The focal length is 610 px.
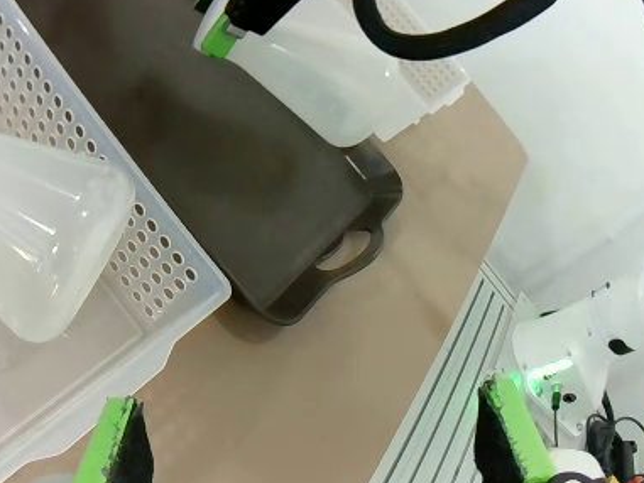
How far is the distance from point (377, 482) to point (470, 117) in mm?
595

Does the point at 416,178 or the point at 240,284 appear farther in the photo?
the point at 416,178

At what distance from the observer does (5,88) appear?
1.140 ft

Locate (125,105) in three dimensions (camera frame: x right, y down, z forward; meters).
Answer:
(-0.153, -0.107, 0.456)

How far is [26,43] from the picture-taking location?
1.070 feet

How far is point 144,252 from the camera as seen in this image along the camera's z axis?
34.5cm

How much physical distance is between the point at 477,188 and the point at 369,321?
0.384 meters

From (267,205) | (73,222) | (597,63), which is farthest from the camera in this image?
(597,63)

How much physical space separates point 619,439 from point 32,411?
1078mm

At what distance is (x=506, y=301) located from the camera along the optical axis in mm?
1041

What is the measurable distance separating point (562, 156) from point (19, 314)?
5.297 ft

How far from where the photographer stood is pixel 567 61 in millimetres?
1520

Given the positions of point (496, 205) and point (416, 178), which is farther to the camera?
point (496, 205)

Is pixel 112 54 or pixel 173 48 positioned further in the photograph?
pixel 173 48

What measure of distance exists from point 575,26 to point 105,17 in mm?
1359

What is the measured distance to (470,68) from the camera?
1.647 meters

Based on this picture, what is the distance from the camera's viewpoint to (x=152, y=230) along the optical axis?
1.102ft

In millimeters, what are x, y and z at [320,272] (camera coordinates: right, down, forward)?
(-1, 25, 490)

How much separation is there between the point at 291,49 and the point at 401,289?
246 millimetres

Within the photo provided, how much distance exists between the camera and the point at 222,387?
15.33 inches

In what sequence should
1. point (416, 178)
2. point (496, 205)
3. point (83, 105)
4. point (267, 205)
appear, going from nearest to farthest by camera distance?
point (83, 105), point (267, 205), point (416, 178), point (496, 205)

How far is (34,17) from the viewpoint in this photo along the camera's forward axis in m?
0.433

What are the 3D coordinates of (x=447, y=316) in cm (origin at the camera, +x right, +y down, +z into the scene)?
(12.8, 7.7, 61.2)
